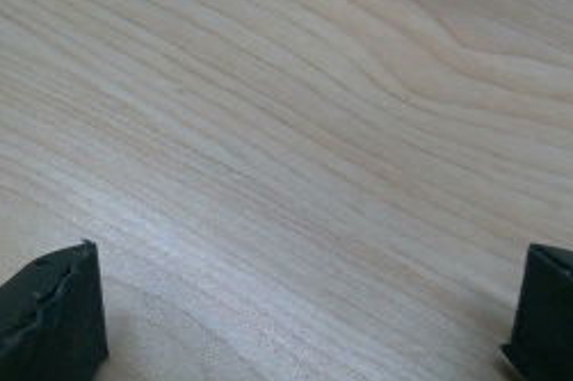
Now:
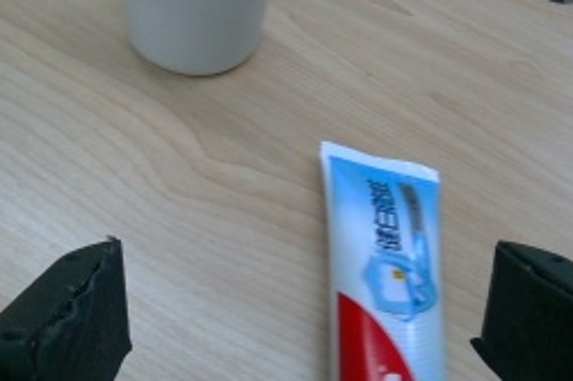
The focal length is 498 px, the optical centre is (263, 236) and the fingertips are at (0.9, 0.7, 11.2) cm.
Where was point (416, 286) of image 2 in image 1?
out of view
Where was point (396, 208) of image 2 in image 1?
out of view
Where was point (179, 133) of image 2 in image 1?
[409, 15]
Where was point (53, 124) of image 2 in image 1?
[221, 10]
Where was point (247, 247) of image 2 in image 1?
[563, 177]
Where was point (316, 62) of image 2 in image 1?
out of view
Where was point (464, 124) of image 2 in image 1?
out of view
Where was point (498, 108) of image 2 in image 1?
out of view
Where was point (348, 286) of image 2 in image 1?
out of view
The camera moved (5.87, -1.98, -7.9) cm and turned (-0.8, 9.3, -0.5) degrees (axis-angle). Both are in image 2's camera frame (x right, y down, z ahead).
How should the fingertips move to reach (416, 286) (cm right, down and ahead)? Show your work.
Match in image 1: out of view, so can't triangulate
Depth by eye ≈ 18.2 cm
Right of the camera = (x - centre x) * depth / focal length = (416 - 263) * 18.2 / 498 = 5.6 cm
Down from the camera = (y - centre y) * depth / focal length = (286 - 236) * 18.2 / 498 = 1.8 cm
Offset = (right, down, depth) - fingertips = (5.6, 1.8, 18.2) - (0.9, 0.7, 11.2) = (4.7, 1.1, 7.0) cm
Between the fingers? no
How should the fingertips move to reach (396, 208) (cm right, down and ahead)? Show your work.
Match in image 1: out of view, so can't triangulate
Depth by eye ≈ 20.5 cm
Right of the camera = (x - centre x) * depth / focal length = (396 - 263) * 20.5 / 498 = 5.5 cm
Down from the camera = (y - centre y) * depth / focal length = (208 - 236) * 20.5 / 498 = -1.2 cm
Offset = (right, down, depth) - fingertips = (5.5, -1.2, 20.5) - (0.9, 0.7, 11.2) = (4.6, -1.9, 9.3) cm
Between the fingers? no
